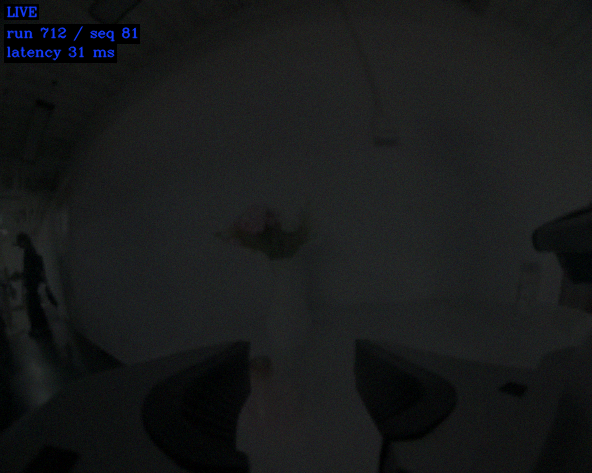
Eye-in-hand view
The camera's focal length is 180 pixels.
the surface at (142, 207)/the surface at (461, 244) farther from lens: surface at (142, 207)
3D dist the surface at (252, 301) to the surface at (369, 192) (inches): 23.2
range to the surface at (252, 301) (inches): 26.0
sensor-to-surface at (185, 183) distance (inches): 28.6
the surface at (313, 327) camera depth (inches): 17.5
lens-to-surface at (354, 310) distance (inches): 20.3
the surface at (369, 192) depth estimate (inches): 21.7
